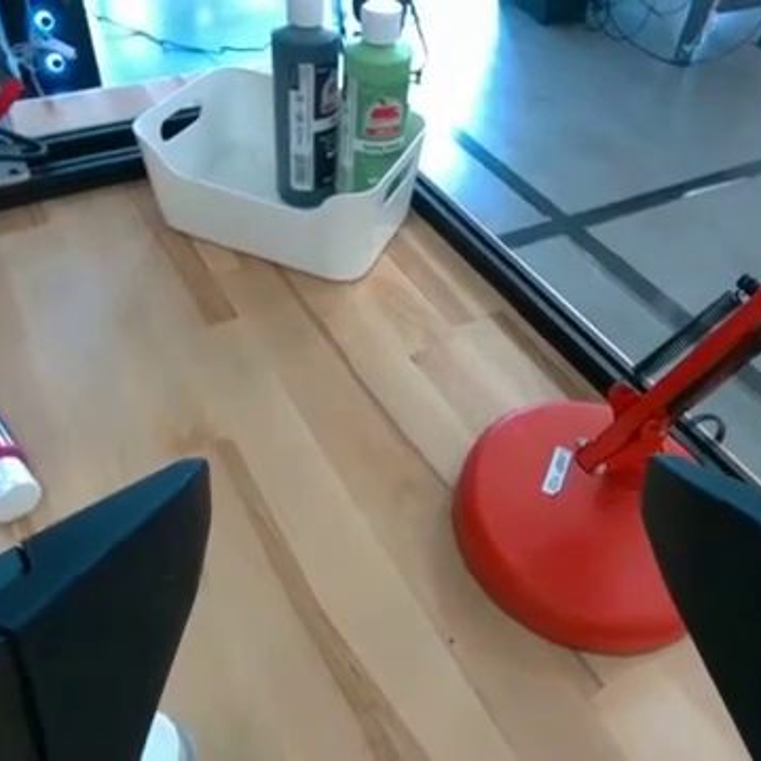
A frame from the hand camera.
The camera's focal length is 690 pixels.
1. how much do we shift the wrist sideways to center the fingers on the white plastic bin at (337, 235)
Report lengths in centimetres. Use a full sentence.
The left-right offset of the white plastic bin at (337, 235) with respect to the end effector is 4.1 cm left.
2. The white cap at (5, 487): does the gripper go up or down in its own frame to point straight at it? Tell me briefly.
It's down in the gripper's frame.
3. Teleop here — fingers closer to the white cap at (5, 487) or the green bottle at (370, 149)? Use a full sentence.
Out of the white cap at (5, 487) and the green bottle at (370, 149), the TCP is closer to the white cap.
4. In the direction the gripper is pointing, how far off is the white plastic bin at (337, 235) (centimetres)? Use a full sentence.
In the pointing direction, the distance still to close between the jaws and the white plastic bin at (337, 235) is 39.1 cm.
